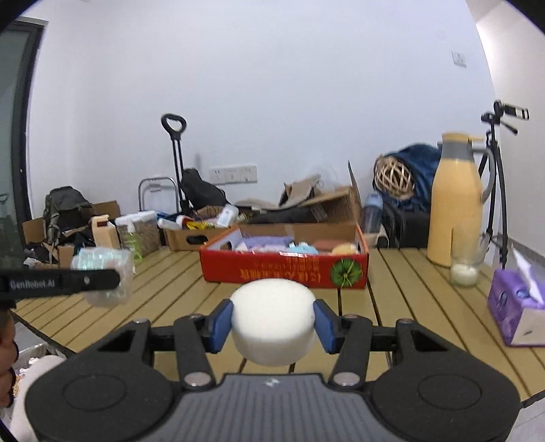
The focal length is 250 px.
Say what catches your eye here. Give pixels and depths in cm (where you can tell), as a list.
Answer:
- bag [102, 258]: 19.2 cm
- red box [284, 269]: 46.0 cm
- candle [464, 269]: 38.9 cm
- yellow thermos [456, 201]: 43.9 cm
- white round sponge [273, 320]: 12.2 cm
- purple tissue pack [518, 306]

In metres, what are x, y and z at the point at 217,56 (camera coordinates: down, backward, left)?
(-1.027, -1.070, 0.302)

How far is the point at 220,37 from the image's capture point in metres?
1.027

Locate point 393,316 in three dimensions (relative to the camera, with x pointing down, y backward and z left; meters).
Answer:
(0.108, -0.348, -0.184)

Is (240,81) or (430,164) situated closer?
(430,164)

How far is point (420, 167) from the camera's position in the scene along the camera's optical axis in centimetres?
88.2

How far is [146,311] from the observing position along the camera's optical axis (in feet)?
1.328

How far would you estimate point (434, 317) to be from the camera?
1.076 feet

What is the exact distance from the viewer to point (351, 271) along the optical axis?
0.432 metres

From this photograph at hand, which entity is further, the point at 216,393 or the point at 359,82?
the point at 359,82

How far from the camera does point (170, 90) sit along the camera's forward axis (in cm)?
116.9

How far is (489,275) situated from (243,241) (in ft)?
2.060

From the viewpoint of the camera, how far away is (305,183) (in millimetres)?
961

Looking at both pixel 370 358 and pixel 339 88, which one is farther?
pixel 339 88

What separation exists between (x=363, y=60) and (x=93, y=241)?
153.4 centimetres

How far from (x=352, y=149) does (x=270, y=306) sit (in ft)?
3.794

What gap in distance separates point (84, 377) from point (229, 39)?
1531mm

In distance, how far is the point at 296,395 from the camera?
51 mm
